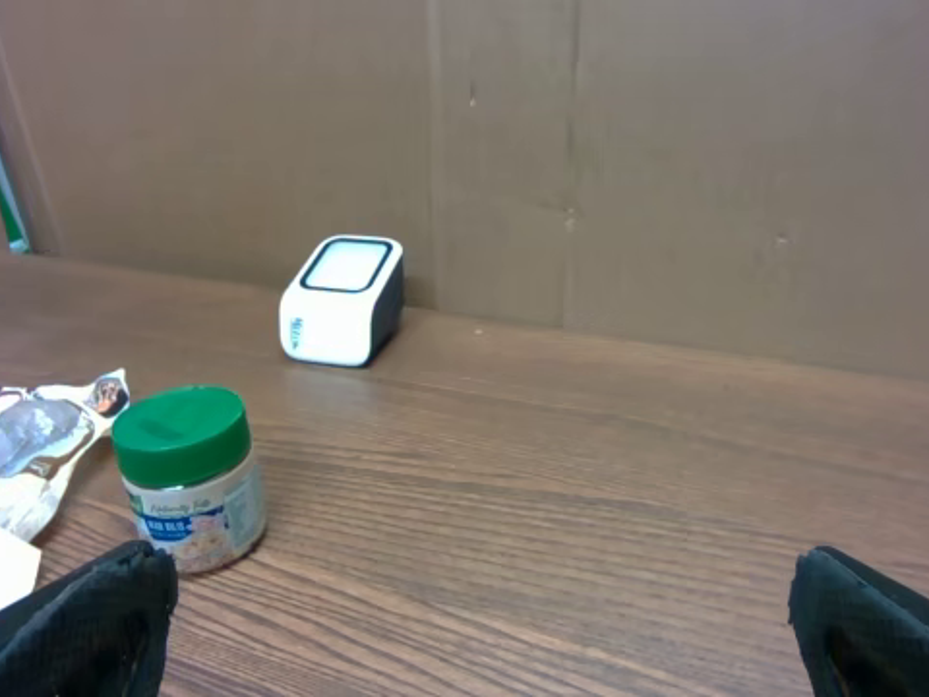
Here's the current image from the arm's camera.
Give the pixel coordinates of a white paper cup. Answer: white paper cup not visible
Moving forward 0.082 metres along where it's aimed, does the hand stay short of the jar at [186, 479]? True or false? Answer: true
